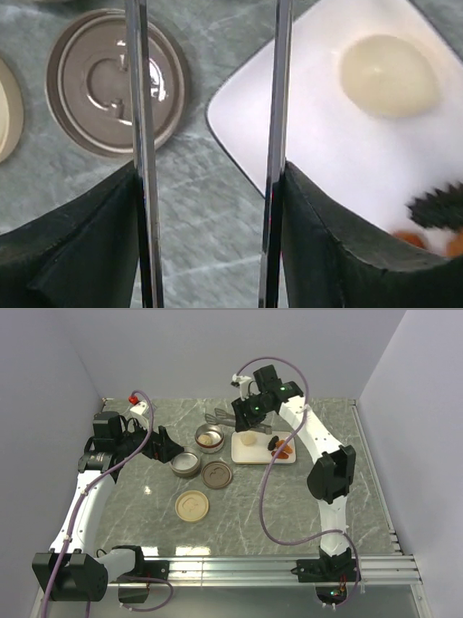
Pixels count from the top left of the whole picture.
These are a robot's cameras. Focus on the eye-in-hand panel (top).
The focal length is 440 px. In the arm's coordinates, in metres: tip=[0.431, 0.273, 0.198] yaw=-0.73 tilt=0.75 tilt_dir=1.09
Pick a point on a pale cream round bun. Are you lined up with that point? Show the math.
Pale cream round bun: pixel (388, 76)
Spot straight below the gripper: (275, 107)
Gap right in the image ≈ 0.071 m
Gap up in the image ≈ 0.024 m
Image right, in the arm's axes = (cos(yaw), sin(yaw)) = (cos(-0.73), sin(-0.73)) = (0.745, -0.667)
Image up, in the arm's axes = (-sin(yaw), cos(yaw)) = (0.667, 0.745)
Move = gap right × image right + gap up × image up = 0.071 × (0.745, -0.667) + 0.024 × (0.667, 0.745) = (0.069, -0.029) m
New position = tip + move = (0.431, 0.273) + (0.069, -0.029) = (0.500, 0.244) m
Distance to move = √(0.069² + (-0.029)²) = 0.075 m
Lined up (within 0.02 m)? 0.075 ≥ 0.02, so no
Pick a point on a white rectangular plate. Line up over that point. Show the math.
White rectangular plate: pixel (319, 141)
Spot straight below the gripper: (275, 107)
Gap right in the image ≈ 0.031 m
Gap up in the image ≈ -0.026 m
Image right, in the arm's axes = (cos(yaw), sin(yaw)) = (cos(-0.73), sin(-0.73)) = (0.745, -0.667)
Image up, in the arm's axes = (-sin(yaw), cos(yaw)) = (0.667, 0.745)
Move = gap right × image right + gap up × image up = 0.031 × (0.745, -0.667) + (-0.026) × (0.667, 0.745) = (0.006, -0.040) m
New position = tip + move = (0.431, 0.273) + (0.006, -0.040) = (0.437, 0.233) m
Distance to move = √(0.006² + (-0.040)²) = 0.040 m
Lined up before moving (within 0.02 m)? 0.040 ≥ 0.02, so no
